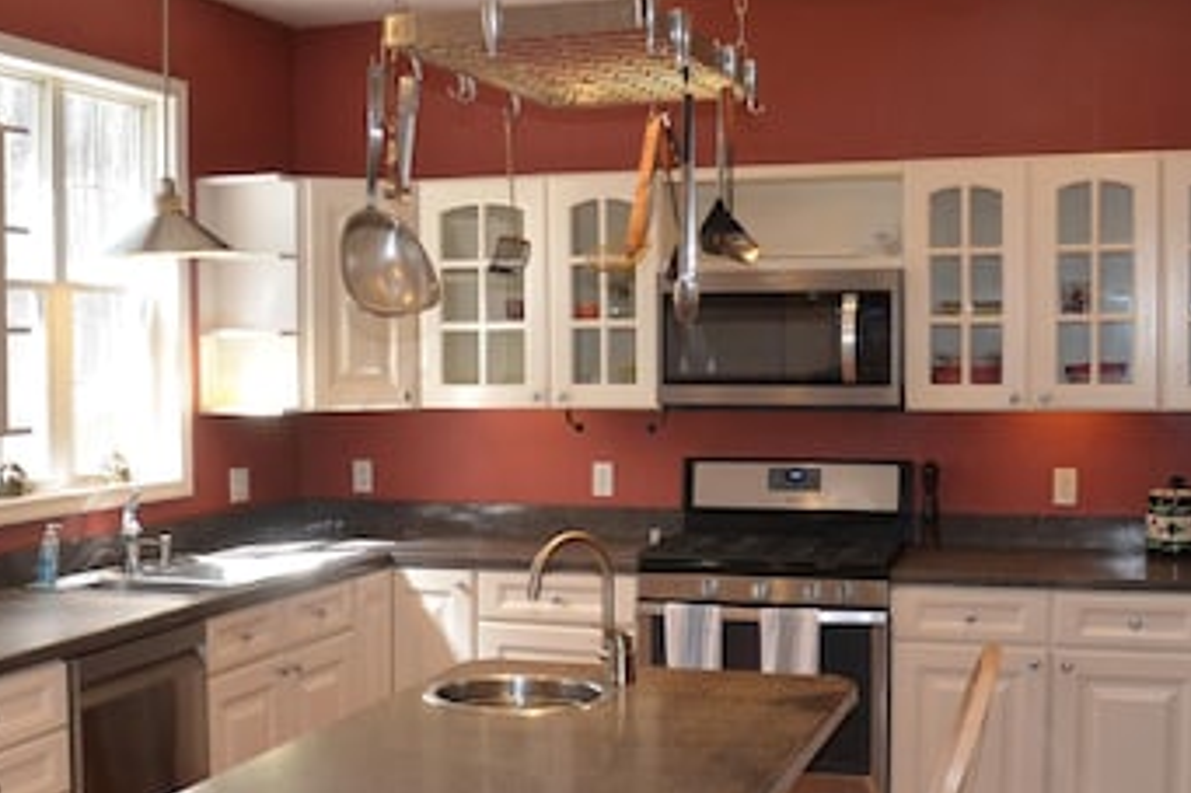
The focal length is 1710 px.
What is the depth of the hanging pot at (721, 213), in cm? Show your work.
Edges: (718, 101), (749, 265)
Real size ~ 28.6 cm
Size in pixels = sqrt((749 - 718)**2 + (265 - 101)**2) = 167 px
Depth = focal length * real size / size in pixels = 1710 * 28.6 / 167 = 292.9 cm
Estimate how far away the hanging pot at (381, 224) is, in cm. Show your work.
Edges: (374, 57), (404, 319)
Real size ~ 40.4 cm
Size in pixels = sqrt((404 - 374)**2 + (319 - 57)**2) = 264 px
Depth = focal length * real size / size in pixels = 1710 * 40.4 / 264 = 261.7 cm
